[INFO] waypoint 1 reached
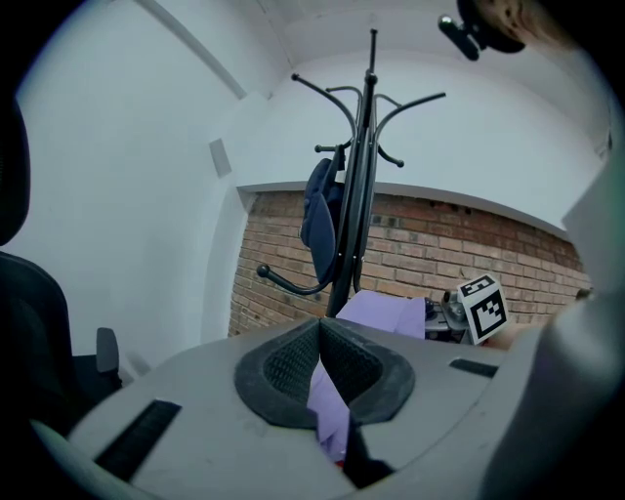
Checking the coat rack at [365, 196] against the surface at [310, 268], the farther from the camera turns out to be the surface at [310, 268].
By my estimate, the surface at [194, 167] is 64.9 cm from the camera.
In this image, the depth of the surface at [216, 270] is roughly 77.8 cm.
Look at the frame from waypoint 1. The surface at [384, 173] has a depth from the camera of 50.6 cm.
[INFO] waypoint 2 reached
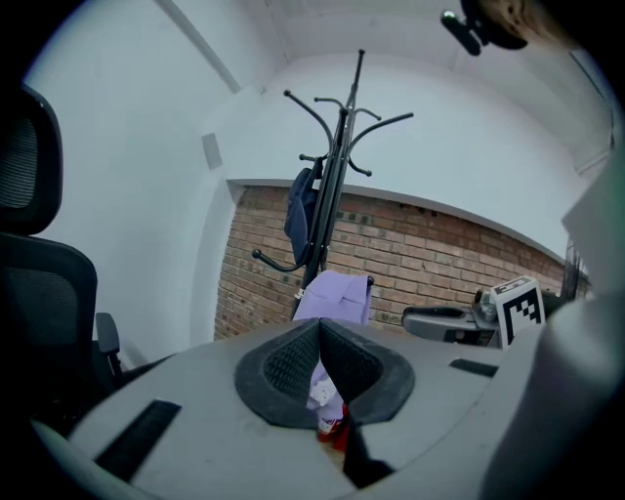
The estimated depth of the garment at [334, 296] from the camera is 26.7 cm.
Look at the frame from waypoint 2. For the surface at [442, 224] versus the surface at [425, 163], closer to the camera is the surface at [425, 163].
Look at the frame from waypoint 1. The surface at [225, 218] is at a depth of 78.9 cm.
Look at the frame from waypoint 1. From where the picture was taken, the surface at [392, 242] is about 59.3 cm away.
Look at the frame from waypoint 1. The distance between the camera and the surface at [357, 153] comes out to 25.2 cm.
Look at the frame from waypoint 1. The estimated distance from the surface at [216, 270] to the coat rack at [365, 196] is 88.5 cm.
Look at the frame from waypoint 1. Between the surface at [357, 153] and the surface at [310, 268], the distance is 54.6 cm.
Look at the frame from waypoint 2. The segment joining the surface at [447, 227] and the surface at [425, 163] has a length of 34.4 cm.
